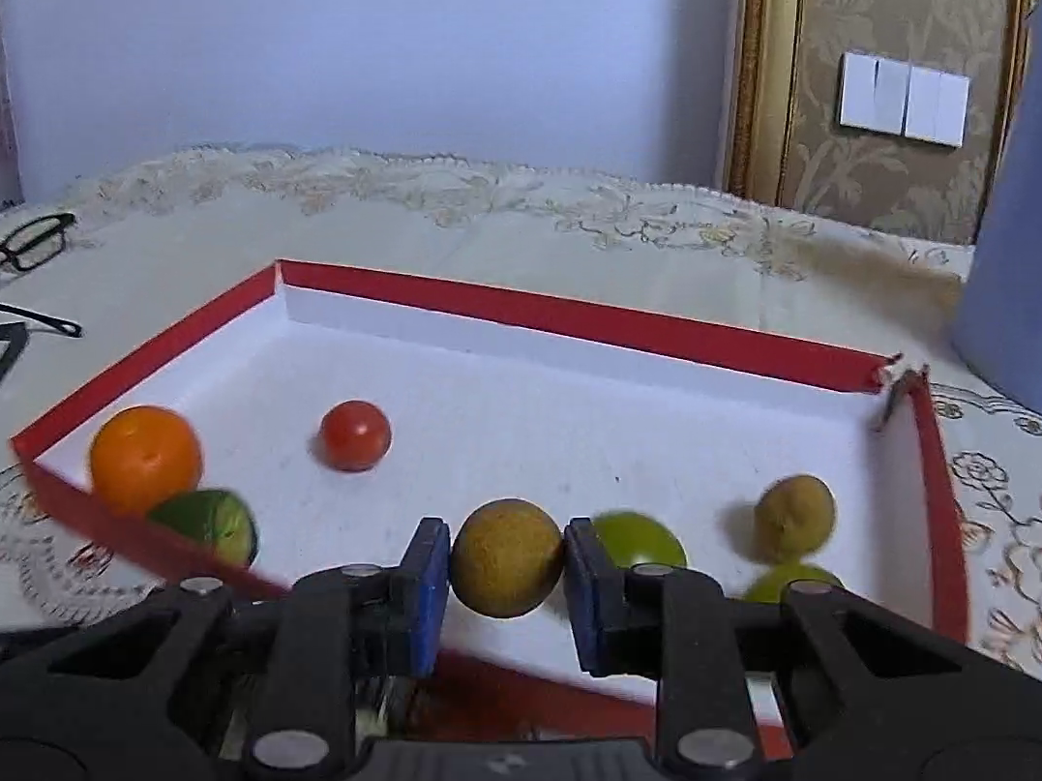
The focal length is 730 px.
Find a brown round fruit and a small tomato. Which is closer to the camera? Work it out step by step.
Brown round fruit: pixel (794, 515), depth ≈ 21.7 cm
Small tomato: pixel (356, 435), depth ≈ 25.8 cm
Depths: 21.7 < 25.8
Closer: brown round fruit
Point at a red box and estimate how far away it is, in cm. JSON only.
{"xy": [572, 312], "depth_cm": 32.3}
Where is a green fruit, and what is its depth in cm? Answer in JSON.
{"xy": [206, 525], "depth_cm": 20.5}
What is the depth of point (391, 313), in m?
0.353
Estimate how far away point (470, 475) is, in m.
0.268
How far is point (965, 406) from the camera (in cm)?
31.7
